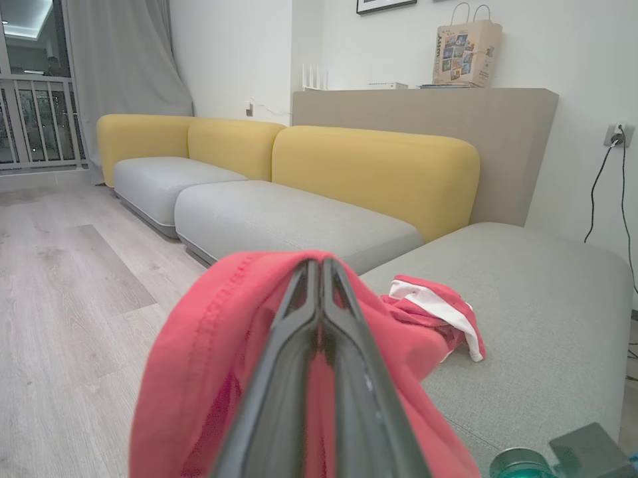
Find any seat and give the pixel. (535,299)
